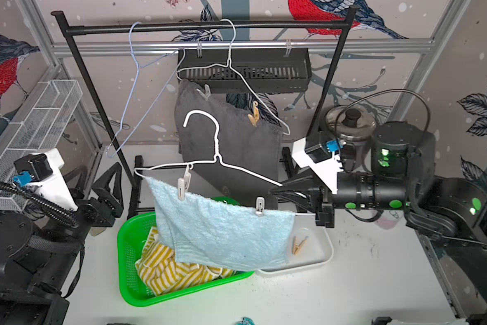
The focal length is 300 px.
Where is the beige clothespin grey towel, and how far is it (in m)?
(207, 94), 0.817 m
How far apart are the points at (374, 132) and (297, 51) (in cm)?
60.9
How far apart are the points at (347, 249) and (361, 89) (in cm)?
58.0
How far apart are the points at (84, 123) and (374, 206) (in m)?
1.089
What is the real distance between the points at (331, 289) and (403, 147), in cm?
62.2
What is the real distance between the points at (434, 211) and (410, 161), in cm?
6.9
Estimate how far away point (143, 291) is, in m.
0.857
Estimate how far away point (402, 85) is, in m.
1.072
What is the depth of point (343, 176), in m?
0.455
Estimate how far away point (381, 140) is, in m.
0.387
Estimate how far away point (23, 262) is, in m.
0.330
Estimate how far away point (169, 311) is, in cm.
83.6
